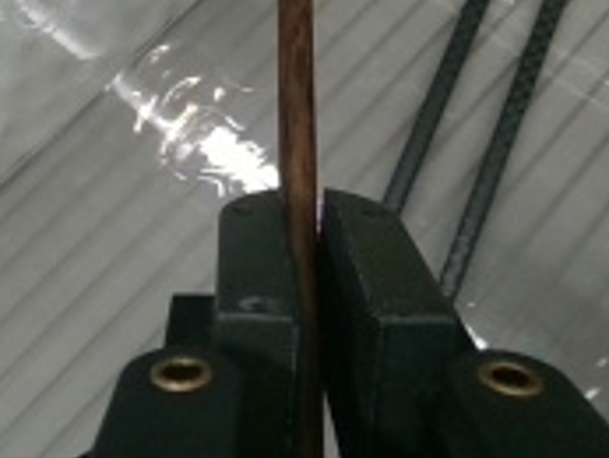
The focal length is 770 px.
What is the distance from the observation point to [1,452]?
17.4cm

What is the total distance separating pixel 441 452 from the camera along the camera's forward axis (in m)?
0.070

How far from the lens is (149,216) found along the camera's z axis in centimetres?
19.2

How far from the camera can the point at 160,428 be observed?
0.062m

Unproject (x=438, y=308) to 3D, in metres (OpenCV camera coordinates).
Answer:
(0.013, 0.008, 0.077)

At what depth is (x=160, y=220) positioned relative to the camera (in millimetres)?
192

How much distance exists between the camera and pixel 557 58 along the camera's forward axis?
8.18 inches

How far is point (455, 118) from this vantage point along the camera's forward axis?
0.202m

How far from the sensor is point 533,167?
0.198m

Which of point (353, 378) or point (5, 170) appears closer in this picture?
point (353, 378)

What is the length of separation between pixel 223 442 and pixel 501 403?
0.95 inches

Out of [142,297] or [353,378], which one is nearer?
[353,378]

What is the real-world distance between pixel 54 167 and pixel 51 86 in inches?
0.88

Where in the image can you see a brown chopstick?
(293, 36)

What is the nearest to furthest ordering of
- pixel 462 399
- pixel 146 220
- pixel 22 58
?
1. pixel 462 399
2. pixel 22 58
3. pixel 146 220

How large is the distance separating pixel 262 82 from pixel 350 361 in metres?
0.135

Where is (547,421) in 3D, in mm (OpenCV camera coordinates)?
(20, 16, 66)
